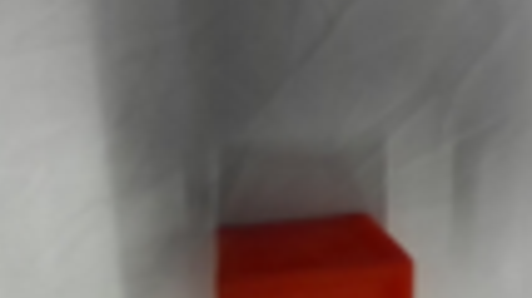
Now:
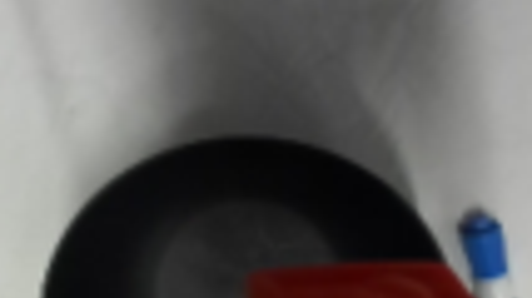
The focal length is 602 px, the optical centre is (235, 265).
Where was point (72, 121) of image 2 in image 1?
out of view
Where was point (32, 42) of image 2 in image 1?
out of view
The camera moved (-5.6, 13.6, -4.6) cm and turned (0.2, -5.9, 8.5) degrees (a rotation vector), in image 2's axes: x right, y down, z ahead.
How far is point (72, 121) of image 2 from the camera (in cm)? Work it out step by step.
Same point in image 1: out of view, so can't triangulate
Estimated depth ≈ 28.2 cm
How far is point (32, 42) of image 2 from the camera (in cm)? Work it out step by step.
Same point in image 1: out of view, so can't triangulate
Estimated depth ≈ 27.3 cm
